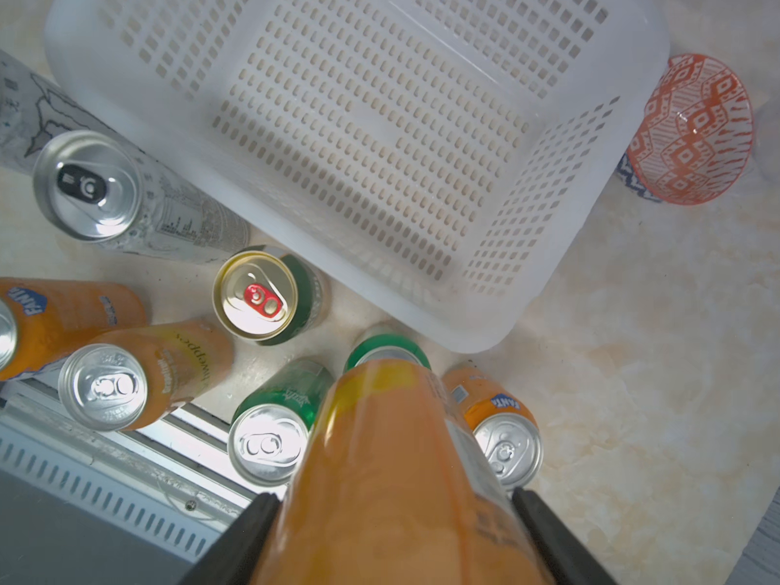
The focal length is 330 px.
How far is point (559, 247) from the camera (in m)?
0.228
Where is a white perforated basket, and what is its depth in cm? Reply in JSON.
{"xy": [415, 135], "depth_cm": 31.9}
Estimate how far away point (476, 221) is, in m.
0.323
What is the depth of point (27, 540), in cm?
31.8
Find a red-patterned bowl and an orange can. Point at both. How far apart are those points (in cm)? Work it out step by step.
Red-patterned bowl: at (691, 143), depth ≈ 31.4 cm
Orange can: at (9, 323), depth ≈ 20.0 cm
Gap across the image ≈ 54.4 cm
Depth gap = 31.4 - 20.0 = 11.4 cm
Total distance = sqrt(gap across the image^2 + depth gap^2) = sqrt(54.4^2 + 11.4^2) = 55.6 cm
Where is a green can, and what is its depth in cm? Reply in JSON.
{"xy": [275, 417], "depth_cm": 21.5}
